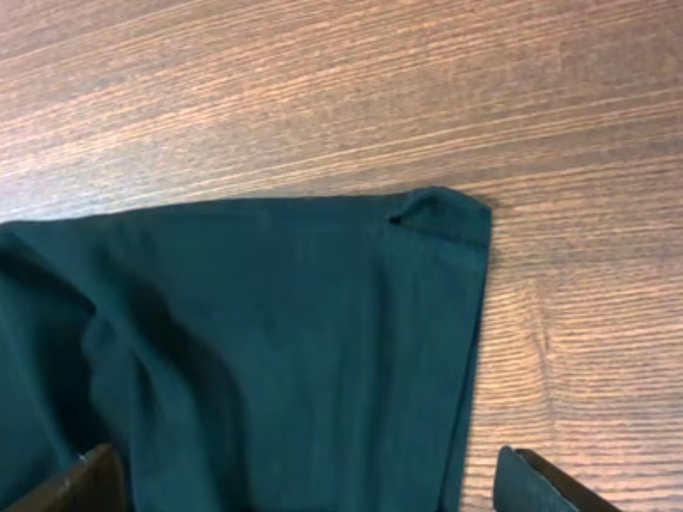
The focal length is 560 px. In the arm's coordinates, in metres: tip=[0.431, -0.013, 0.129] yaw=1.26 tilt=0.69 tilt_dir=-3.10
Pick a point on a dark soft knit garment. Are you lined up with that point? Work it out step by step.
Dark soft knit garment: at (234, 337)
Going straight down, the gripper lands at: (417, 426)
Error right in the image ≈ -0.084 m
Error up in the image ≈ 0.038 m
Image right, in the arm's axes = (cos(yaw), sin(yaw)) = (cos(1.26), sin(1.26)) = (0.306, 0.952)
Image up, in the arm's axes = (-sin(yaw), cos(yaw)) = (-0.952, 0.306)
Move = error right * image right + error up * image up = -0.084 * (0.306, 0.952) + 0.038 * (-0.952, 0.306) = (-0.062, -0.068) m
Target = tip + move = (0.431, -0.013) + (-0.062, -0.068) = (0.369, -0.081) m
Length of the move = sqrt((-0.062)^2 + (-0.068)^2) = 0.092 m
Lined up (within 0.02 m)? 0.092 >= 0.02, so no
